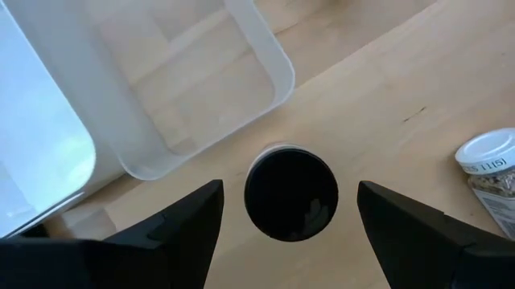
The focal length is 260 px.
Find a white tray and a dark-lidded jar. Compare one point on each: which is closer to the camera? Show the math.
White tray: pixel (201, 88), depth ≈ 23.5 cm
Dark-lidded jar: pixel (291, 193), depth ≈ 12.6 cm
Comparison: 12.6 < 23.5
Closer: dark-lidded jar
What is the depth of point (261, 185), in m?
0.12
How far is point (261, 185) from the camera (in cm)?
12.5
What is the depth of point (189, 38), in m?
0.23
